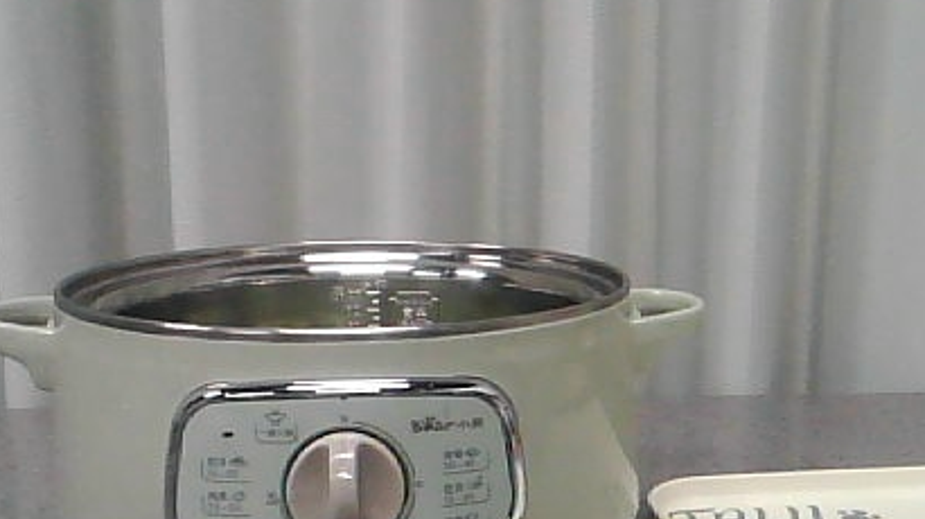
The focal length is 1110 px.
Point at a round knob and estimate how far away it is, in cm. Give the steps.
Location: (346, 490)
Opposite edges: (285, 489), (407, 489)
Size in pixels = 407 − 285 = 122 px
Real size ≈ 3.9 cm
Depth = focal length × real size ÷ size in pixels = 1110 × 3.9 ÷ 122 = 35.5 cm
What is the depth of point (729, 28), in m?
0.778
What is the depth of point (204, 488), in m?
0.369
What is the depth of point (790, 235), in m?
0.821
